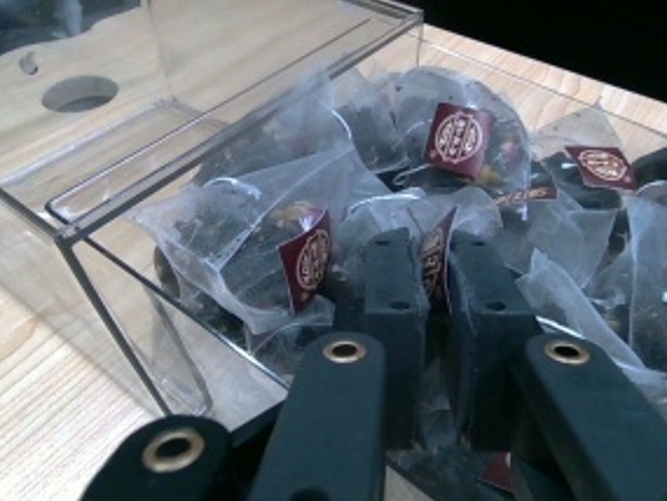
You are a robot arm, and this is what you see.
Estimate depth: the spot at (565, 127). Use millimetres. 172
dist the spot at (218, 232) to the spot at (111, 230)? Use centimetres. 2.7
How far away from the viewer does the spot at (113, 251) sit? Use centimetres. 12.6
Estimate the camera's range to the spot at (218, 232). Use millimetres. 120
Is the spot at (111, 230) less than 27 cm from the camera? Yes
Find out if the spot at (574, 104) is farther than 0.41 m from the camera No
